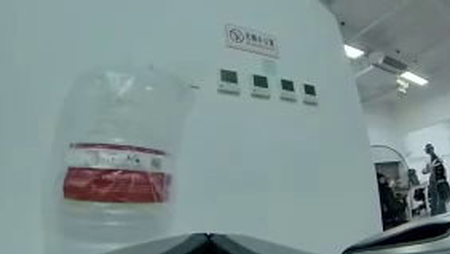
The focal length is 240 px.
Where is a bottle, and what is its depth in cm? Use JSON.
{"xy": [117, 171], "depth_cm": 40.3}
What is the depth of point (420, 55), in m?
4.50
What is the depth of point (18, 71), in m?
0.60
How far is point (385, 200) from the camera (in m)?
3.49
